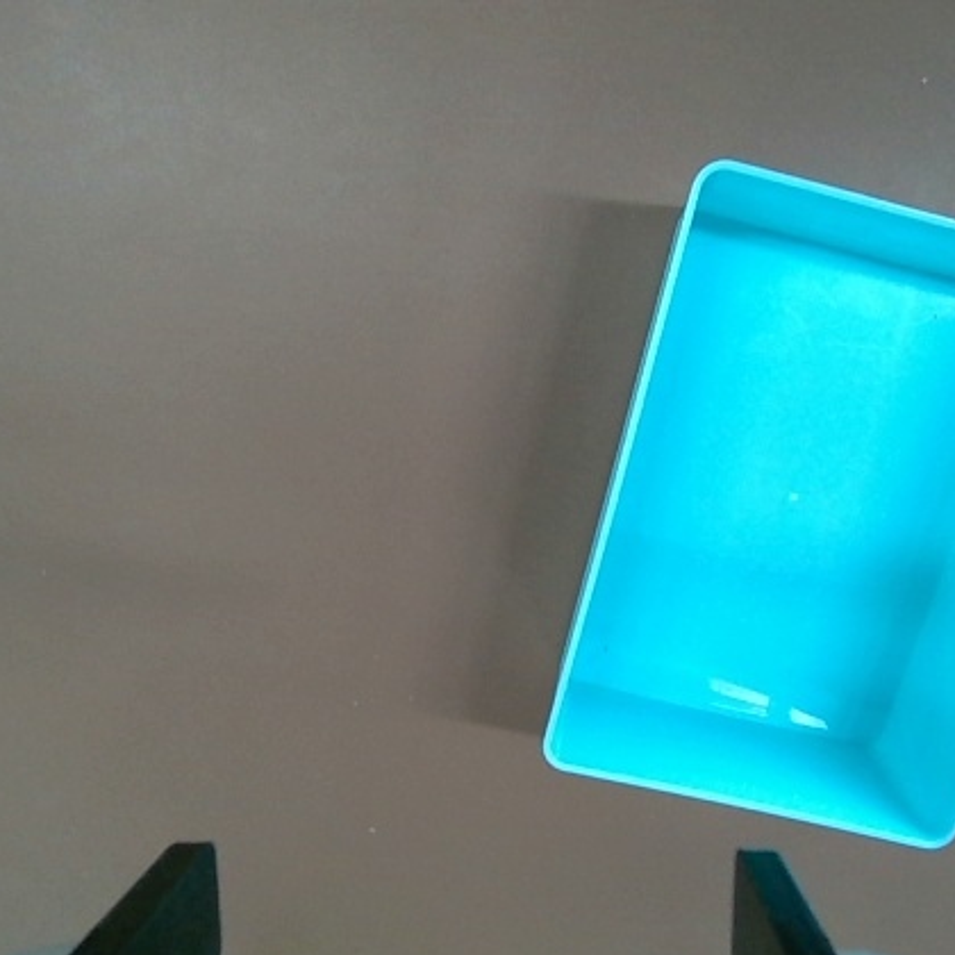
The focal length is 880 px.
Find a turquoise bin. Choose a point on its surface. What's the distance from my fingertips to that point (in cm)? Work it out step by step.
Where the fingertips would meet: at (484, 869), depth: about 16.4 cm
Turquoise bin: at (887, 396), depth: about 53.1 cm
Forward = object depth - fingertip depth = 53.1 - 16.4 = 36.7 cm
Right of the fingertips: about 22.0 cm
Down from the fingertips: about -15.2 cm
Total distance = sqrt(forward^2 + right^2 + down^2) = sqrt(36.7^2 + 22.0^2 + (-15.2)^2) = 45.4 cm
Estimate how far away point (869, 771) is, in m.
0.563
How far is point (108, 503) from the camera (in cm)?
55.4
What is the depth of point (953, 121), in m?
0.492
